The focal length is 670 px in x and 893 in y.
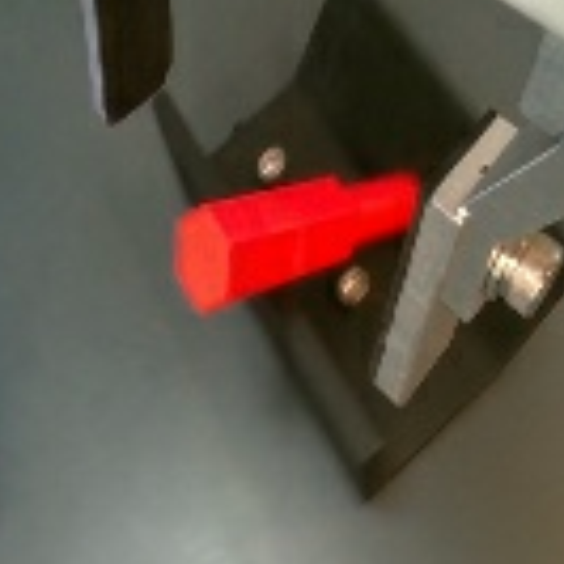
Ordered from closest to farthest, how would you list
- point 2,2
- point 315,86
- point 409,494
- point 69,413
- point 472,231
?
1. point 472,231
2. point 409,494
3. point 69,413
4. point 315,86
5. point 2,2

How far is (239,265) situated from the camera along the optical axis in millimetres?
174

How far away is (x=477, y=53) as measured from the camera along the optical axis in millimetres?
285

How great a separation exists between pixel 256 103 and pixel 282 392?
0.321ft

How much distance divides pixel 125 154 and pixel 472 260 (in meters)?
0.209

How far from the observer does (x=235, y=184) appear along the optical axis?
270 millimetres

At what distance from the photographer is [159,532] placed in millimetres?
235

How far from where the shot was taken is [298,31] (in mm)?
298

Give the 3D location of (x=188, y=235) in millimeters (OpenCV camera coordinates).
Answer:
(-26, -9, 180)

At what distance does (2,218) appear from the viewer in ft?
0.935

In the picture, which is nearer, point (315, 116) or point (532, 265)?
point (532, 265)

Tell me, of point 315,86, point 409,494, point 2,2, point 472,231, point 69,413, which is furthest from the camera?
point 2,2

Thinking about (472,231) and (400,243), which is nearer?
(472,231)

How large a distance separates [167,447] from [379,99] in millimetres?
125

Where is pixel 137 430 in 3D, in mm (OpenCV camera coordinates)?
(-55, 42, 247)

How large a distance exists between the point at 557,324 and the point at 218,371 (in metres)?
0.122

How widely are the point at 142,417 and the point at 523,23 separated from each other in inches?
7.67

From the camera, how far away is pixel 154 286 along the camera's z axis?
0.267 meters

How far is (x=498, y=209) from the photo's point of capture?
0.338 ft

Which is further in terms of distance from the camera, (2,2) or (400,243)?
(2,2)

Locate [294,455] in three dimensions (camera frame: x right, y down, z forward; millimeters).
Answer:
(4, 47, 239)

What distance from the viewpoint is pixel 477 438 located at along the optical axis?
235 mm

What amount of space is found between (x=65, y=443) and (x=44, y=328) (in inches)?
1.54
